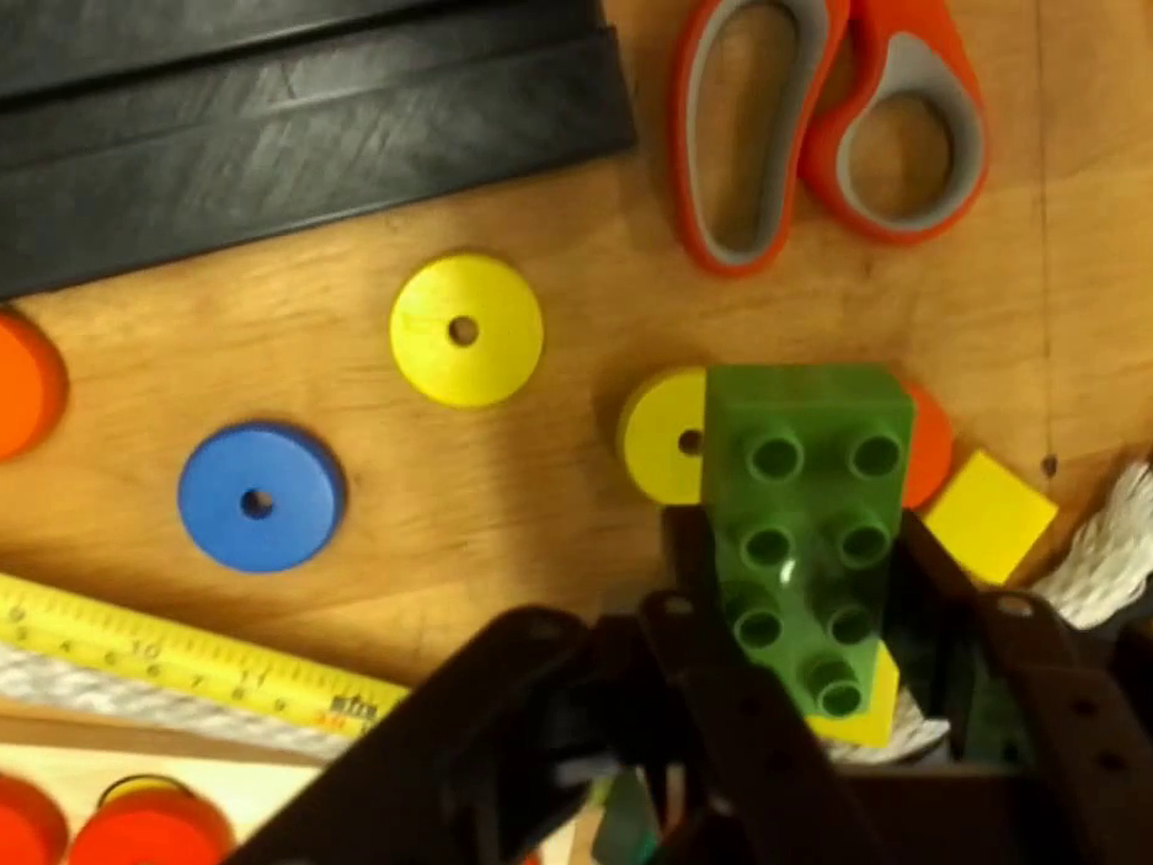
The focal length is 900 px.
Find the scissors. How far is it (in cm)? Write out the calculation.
Pixel: (913, 63)
Edges: (672, 138), (986, 138)
Size in pixels = 986 − 672 = 314 px
Physical size ≈ 7.9 cm
Depth = focal length × physical size ÷ size in pixels = 900 × 7.9 ÷ 314 = 22.6 cm
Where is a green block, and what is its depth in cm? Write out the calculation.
Pixel: (804, 422)
Edges: (714, 533), (890, 542)
Size in pixels = √((890 − 714)² + (542 − 533)²) = 176 px
Physical size ≈ 3.0 cm
Depth = focal length × physical size ÷ size in pixels = 900 × 3.0 ÷ 176 = 15.3 cm
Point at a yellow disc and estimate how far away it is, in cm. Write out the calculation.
Pixel: (464, 315)
Edges: (390, 331), (543, 331)
Size in pixels = 543 − 390 = 153 px
Physical size ≈ 3.6 cm
Depth = focal length × physical size ÷ size in pixels = 900 × 3.6 ÷ 153 = 21.2 cm
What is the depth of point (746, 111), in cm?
22.5
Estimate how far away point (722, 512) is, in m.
0.149
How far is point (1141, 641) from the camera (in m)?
0.117
